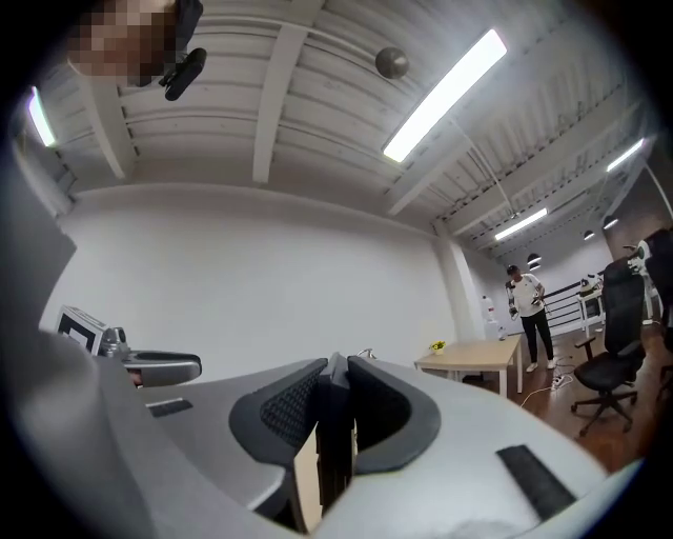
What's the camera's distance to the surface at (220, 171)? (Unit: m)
about 1.21 metres
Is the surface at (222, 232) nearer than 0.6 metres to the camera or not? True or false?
false
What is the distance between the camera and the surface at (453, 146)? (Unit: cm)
about 117 centimetres
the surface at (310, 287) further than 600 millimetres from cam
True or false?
true
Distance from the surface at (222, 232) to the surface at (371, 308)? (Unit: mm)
about 1554 millimetres
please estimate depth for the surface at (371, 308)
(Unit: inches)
about 62 inches
